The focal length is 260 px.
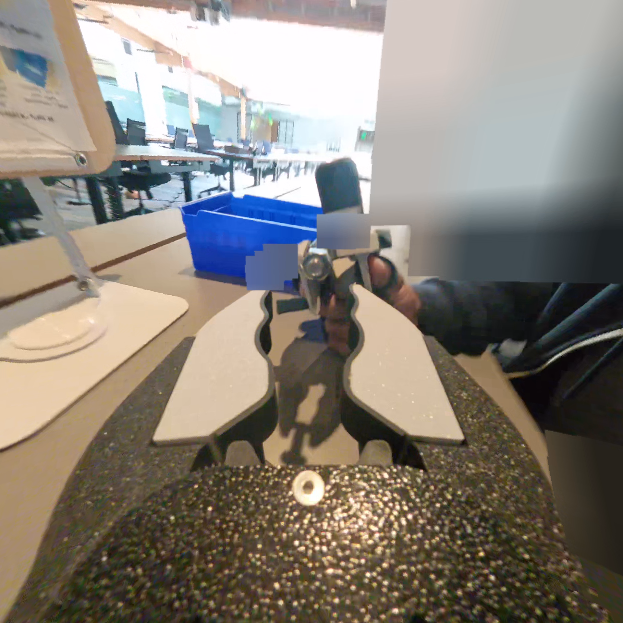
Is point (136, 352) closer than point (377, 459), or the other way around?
point (377, 459)

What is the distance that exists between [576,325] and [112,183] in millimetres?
2754

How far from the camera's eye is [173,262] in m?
0.463

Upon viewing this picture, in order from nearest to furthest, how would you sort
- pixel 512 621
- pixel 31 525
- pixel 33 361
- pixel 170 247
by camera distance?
pixel 512 621
pixel 31 525
pixel 33 361
pixel 170 247

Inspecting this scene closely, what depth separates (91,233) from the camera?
524 mm

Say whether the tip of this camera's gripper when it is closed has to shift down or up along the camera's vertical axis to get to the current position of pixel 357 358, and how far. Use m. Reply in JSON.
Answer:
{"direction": "down", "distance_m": 0.026}

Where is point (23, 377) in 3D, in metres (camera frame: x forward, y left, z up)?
(0.219, 0.241, -0.055)

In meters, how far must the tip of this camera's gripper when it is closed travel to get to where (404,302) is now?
0.147

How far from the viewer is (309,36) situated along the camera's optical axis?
15.653ft

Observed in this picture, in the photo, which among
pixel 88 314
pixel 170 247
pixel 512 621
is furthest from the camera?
pixel 170 247

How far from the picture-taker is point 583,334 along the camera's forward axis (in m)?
0.246

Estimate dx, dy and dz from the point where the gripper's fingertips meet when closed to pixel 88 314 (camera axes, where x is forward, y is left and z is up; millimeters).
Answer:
(151, 251, -15)

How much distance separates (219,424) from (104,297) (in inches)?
14.42

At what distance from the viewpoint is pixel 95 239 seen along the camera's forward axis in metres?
0.496

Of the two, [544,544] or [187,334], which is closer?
[544,544]

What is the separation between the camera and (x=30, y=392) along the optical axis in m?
0.209

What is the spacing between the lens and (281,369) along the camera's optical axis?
277 mm

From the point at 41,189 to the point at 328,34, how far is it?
664.5cm

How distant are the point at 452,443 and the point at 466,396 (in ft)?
0.052

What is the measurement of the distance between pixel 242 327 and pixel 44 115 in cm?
34.0

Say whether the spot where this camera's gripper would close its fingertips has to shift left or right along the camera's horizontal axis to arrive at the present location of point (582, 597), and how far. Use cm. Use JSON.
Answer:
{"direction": "right", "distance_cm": 4.3}

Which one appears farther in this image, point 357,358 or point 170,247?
point 170,247

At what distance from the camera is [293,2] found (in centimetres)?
451.7

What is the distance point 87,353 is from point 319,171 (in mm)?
292

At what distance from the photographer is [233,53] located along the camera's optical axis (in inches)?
195.38

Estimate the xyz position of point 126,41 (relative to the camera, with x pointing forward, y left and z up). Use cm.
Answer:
(479.6, 339.1, 496.2)

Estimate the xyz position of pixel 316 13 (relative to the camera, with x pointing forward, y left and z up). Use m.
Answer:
(4.556, -0.093, 5.189)
